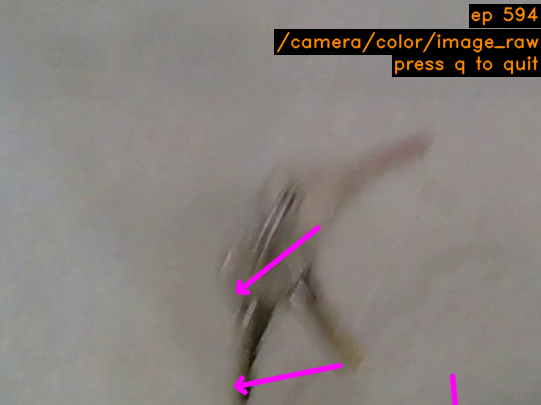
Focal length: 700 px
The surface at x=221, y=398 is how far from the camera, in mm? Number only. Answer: 154
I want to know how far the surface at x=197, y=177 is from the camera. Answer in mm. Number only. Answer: 156
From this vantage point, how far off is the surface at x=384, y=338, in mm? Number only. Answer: 157
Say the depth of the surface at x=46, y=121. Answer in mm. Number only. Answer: 155
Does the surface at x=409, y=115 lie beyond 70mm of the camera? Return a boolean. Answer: True
